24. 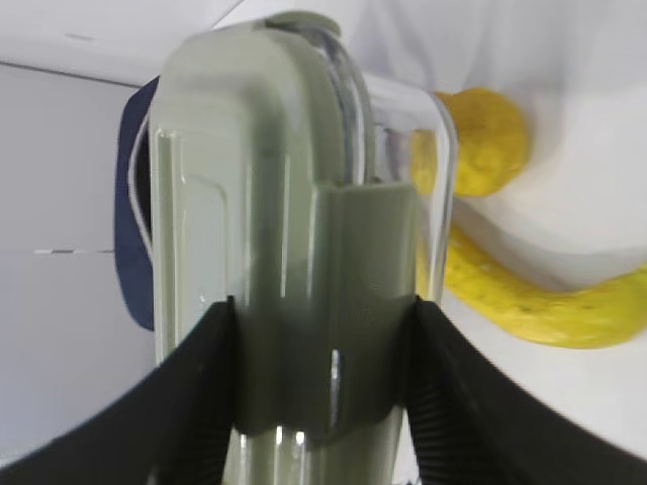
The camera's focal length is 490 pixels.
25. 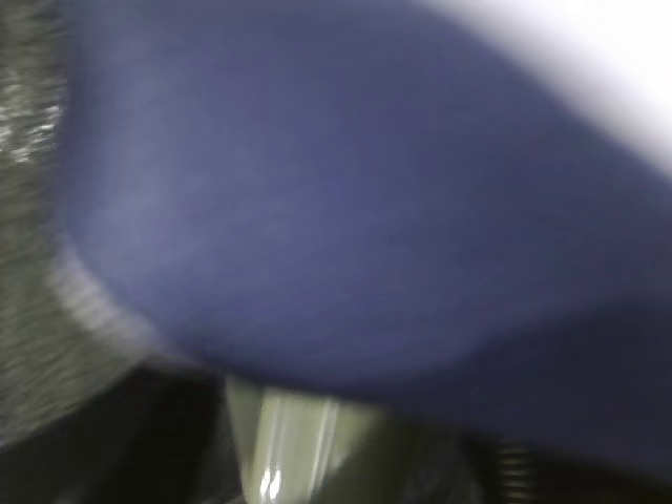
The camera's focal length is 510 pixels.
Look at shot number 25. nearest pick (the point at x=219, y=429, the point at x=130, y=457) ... the point at x=130, y=457
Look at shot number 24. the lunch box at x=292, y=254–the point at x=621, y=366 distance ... 26.7 cm
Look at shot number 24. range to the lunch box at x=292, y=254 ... 9.8 cm
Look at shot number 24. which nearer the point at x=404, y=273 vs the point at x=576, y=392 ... the point at x=404, y=273
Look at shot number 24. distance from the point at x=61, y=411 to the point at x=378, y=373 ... 115.2 cm
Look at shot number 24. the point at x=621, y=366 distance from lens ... 28.5 cm
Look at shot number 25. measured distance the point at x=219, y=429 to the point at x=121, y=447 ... 2.2 cm
